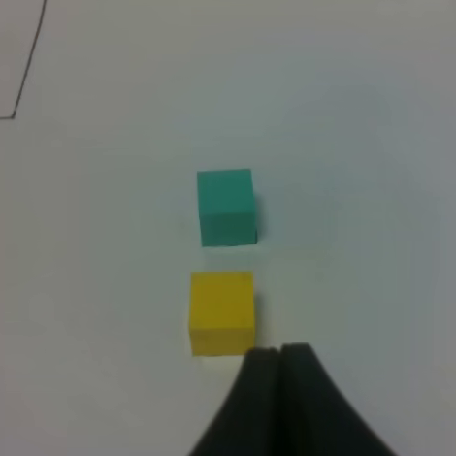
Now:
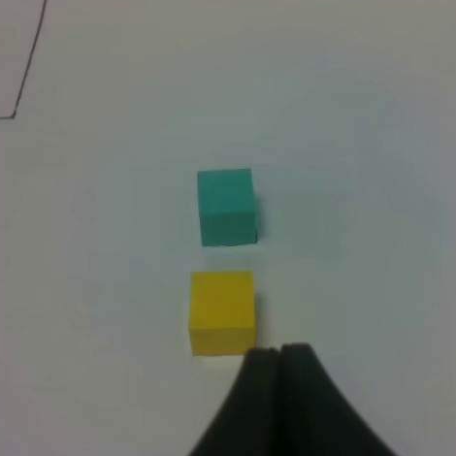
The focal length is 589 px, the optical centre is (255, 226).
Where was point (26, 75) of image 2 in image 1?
[26, 75]
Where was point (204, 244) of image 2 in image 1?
[204, 244]
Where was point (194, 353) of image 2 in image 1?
[194, 353]
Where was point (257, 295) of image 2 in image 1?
[257, 295]
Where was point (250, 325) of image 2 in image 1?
[250, 325]
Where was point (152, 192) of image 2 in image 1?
[152, 192]
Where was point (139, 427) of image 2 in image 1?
[139, 427]
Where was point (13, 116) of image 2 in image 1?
[12, 117]
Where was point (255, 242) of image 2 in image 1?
[255, 242]
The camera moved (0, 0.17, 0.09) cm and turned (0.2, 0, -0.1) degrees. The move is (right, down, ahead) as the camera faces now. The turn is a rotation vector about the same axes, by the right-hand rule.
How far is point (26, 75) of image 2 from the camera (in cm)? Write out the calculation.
In image 1: (26, 75)
Lens distortion: small
Without the rotation = (26, 75) rotated by (-0.2, 0, 0.1) degrees = (26, 77)
Parallax in y = 77 − 75 = 2 px, too small to triangulate
Depth ≈ 55.8 cm
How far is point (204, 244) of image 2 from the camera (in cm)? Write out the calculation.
In image 1: (204, 244)
Lens distortion: small
Without the rotation = (204, 244) rotated by (-0.2, 0, 0.1) degrees = (204, 246)
Parallax in y = 246 − 244 = 2 px, too small to triangulate
Depth ≈ 43.9 cm
